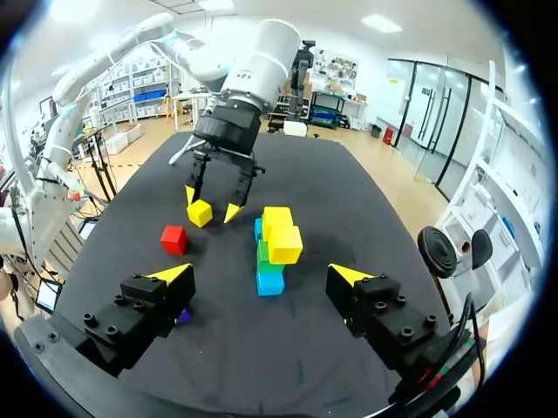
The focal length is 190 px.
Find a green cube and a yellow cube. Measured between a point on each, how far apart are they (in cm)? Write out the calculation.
Green cube: at (264, 267), depth ~ 20.5 cm
Yellow cube: at (285, 241), depth ~ 18.0 cm
Offset across the image ~ 4.3 cm
Depth offset = 20.5 - 18.0 = 2.5 cm
Total distance = sqrt(offset across the image**2 + depth offset**2) = sqrt(4.3**2 + 2.5**2) = 5.0 cm
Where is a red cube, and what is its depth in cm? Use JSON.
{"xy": [173, 239], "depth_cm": 23.2}
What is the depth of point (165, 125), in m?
3.053
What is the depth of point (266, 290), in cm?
20.7
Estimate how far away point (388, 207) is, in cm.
38.8
